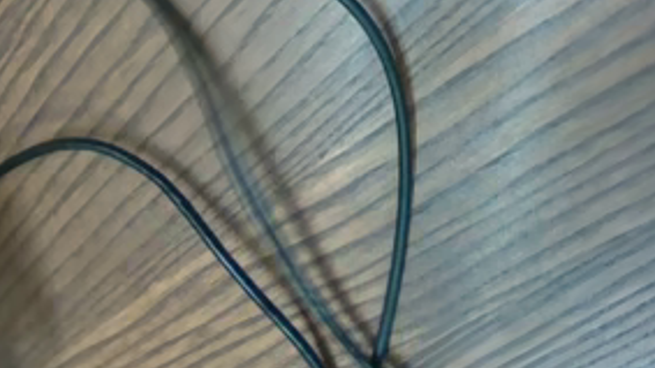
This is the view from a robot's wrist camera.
depth check: the spot at pixel column 184, row 38 beyond the spot at pixel column 494, row 3? Yes.
From the camera, how far is the spot at pixel column 350, row 313 in cm? 27.0
What depth does the camera see the spot at pixel column 424, row 306 at in cm? 25.9
what is distance of the spot at pixel column 17, row 17 to the camera
(in cm) 27.6
Find the distance between the spot at pixel column 188, row 313 and the camera. (in cm) 29.4
is the spot at pixel column 408, row 221 further away than 30 centimeters from cam No.
Give me the direct distance from the spot at pixel column 424, row 306 to the spot at pixel column 188, row 313. (in cm) 9.4
